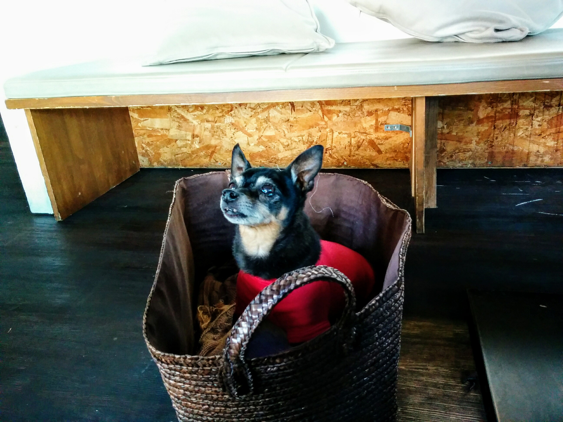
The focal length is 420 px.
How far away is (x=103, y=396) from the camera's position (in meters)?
1.01

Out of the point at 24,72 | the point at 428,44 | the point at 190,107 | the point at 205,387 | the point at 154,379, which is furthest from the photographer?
the point at 190,107

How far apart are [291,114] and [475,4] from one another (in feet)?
3.47

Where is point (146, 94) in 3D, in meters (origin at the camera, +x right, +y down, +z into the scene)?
(-0.51, -0.44, 1.60)

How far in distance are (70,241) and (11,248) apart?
0.24 m

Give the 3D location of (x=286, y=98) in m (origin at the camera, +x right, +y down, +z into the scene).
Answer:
(0.02, -0.40, 1.50)

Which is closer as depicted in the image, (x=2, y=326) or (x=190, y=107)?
(x=2, y=326)

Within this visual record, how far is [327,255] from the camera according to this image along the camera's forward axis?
1077mm

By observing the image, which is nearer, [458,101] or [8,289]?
[8,289]

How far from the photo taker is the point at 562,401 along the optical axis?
82cm

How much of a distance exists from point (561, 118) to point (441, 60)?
45.4 inches

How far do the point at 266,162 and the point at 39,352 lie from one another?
61.2 inches

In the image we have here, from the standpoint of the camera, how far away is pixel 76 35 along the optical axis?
2209 millimetres

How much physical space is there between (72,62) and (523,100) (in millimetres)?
2322

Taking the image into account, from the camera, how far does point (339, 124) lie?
2309 mm

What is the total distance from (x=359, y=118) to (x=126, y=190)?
1.34 m

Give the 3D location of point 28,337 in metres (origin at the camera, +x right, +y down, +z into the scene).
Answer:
(-0.74, 0.37, 1.23)

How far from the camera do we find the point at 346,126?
2305 mm

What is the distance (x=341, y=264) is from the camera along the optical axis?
108 centimetres

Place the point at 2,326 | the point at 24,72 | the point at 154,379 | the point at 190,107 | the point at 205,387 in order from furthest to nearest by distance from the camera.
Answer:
the point at 190,107
the point at 24,72
the point at 2,326
the point at 154,379
the point at 205,387

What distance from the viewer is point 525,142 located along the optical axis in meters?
2.15

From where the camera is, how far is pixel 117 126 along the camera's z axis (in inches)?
95.1

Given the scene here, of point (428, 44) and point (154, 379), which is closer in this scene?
point (154, 379)
